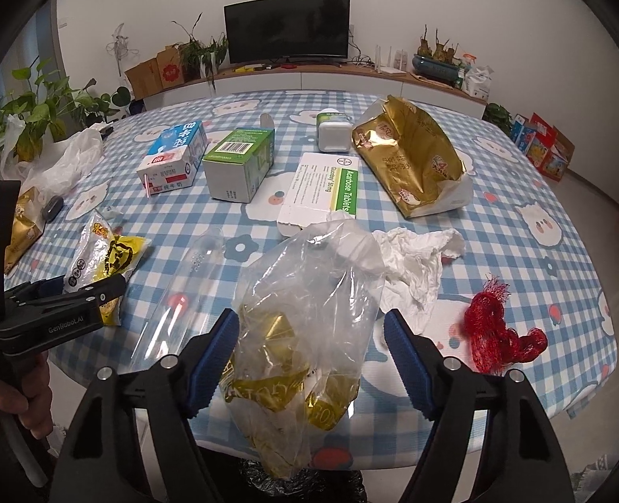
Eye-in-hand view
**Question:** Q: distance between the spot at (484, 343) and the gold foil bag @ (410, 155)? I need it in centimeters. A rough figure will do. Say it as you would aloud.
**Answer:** twenty-one centimetres

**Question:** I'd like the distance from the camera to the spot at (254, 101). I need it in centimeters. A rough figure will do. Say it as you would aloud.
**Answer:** forty-three centimetres

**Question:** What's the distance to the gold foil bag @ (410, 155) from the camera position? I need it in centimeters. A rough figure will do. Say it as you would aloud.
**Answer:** twenty-five centimetres

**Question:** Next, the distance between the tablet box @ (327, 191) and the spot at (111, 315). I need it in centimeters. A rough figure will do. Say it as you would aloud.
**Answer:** twenty-two centimetres

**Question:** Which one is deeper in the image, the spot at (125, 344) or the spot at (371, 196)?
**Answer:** the spot at (371, 196)

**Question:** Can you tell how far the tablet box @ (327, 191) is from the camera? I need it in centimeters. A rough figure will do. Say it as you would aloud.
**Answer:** twenty-one centimetres

